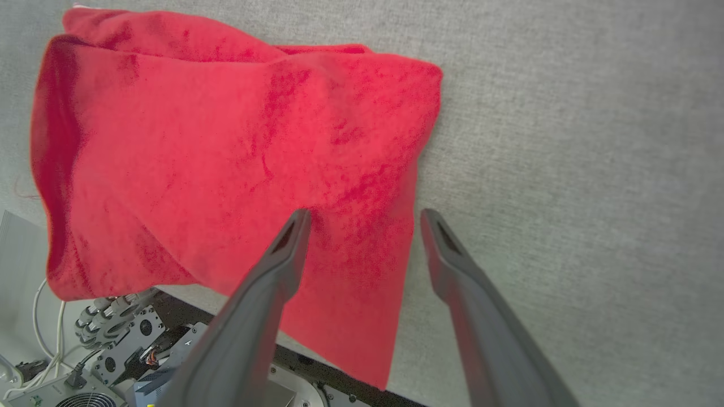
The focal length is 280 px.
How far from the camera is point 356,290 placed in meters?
0.132

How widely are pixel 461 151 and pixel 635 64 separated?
87 millimetres

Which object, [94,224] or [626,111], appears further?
[94,224]

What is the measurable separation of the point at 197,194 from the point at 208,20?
95 mm

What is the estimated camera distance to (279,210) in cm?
13.1

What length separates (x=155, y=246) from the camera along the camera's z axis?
0.495 feet

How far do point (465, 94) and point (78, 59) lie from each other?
0.214 meters

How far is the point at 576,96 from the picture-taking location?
12.5 cm

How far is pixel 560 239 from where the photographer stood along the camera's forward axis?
126mm

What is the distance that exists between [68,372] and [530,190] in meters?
0.714

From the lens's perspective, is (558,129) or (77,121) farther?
(77,121)

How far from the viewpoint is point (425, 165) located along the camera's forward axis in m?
0.140

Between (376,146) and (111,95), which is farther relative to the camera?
(111,95)

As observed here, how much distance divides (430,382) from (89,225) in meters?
0.215

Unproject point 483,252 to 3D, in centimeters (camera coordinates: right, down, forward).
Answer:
(6.0, 2.6, 13.4)

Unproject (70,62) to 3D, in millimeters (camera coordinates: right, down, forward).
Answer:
(-166, -79, 149)

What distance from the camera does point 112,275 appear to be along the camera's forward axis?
15.8 centimetres

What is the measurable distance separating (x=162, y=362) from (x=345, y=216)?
526 mm

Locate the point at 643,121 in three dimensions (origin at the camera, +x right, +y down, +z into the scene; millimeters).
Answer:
(127, -36, 119)

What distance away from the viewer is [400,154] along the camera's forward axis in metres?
0.126

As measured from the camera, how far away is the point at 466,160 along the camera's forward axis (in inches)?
5.32
